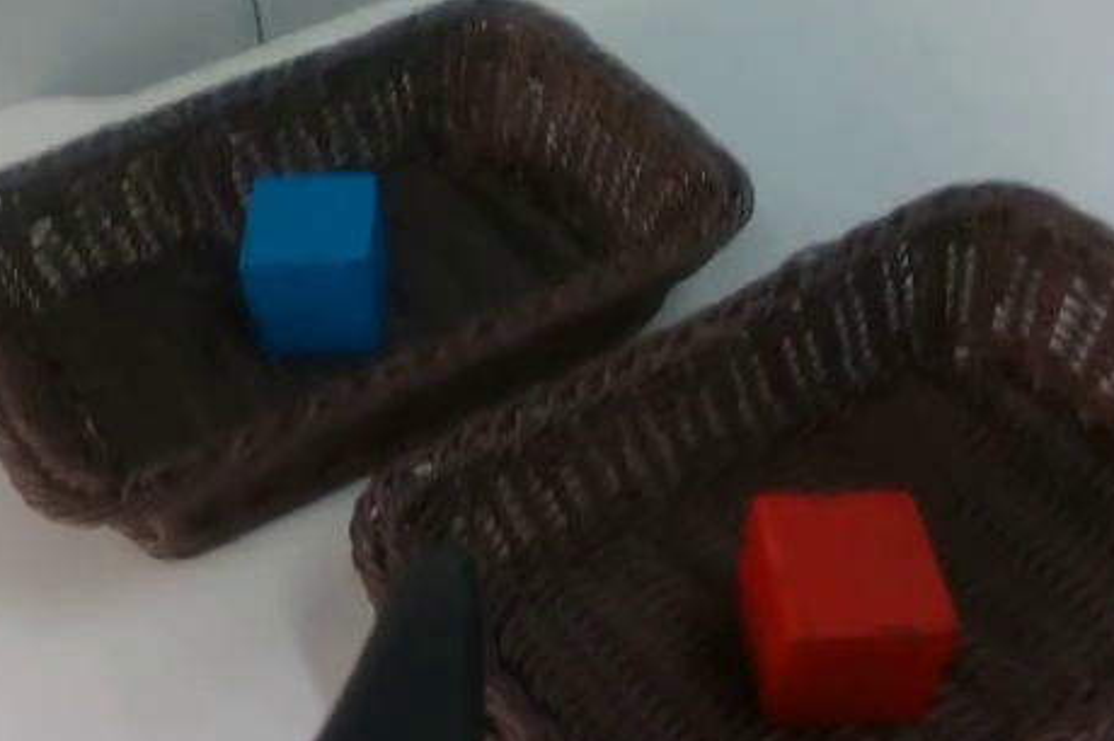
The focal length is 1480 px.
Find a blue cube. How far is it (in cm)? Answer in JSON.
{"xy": [316, 260], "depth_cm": 54.9}
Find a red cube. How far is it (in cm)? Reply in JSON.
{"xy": [843, 606], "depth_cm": 42.9}
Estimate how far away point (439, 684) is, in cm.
9.1
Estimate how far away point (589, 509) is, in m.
0.515
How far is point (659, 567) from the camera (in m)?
0.505
